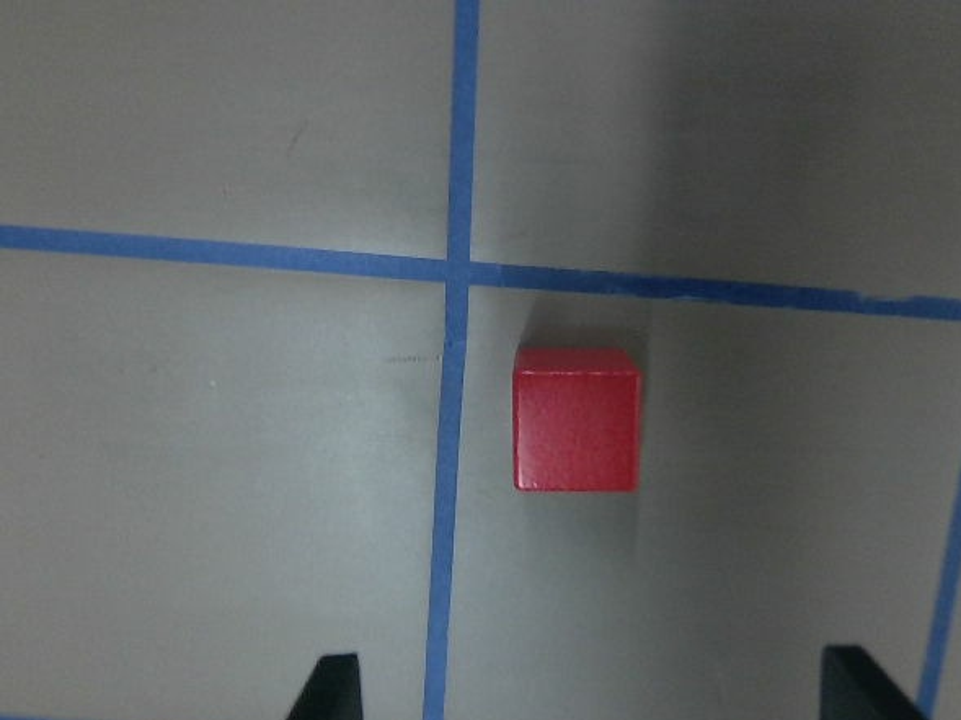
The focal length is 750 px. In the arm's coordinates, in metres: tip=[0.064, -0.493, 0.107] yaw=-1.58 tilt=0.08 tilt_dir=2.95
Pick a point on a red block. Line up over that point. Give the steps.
Red block: at (575, 395)
Going straight down, the gripper lands at: (564, 482)
Offset right in the image: about 0.003 m
Offset up in the image: about 0.039 m
Image right, in the arm's axes = (cos(yaw), sin(yaw)) = (cos(-1.58), sin(-1.58)) = (-0.009, -1.000)
Image up, in the arm's axes = (-sin(yaw), cos(yaw)) = (1.000, -0.009)
Move = offset right * image right + offset up * image up = 0.003 * (-0.009, -1.000) + 0.039 * (1.000, -0.009) = (0.039, -0.003) m
Goal = tip + move = (0.064, -0.493) + (0.039, -0.003) = (0.103, -0.496) m
Length of the move = sqrt(0.039^2 + (-0.003)^2) = 0.039 m
Already lined up (within 0.02 m)? 0.039 >= 0.02, so no
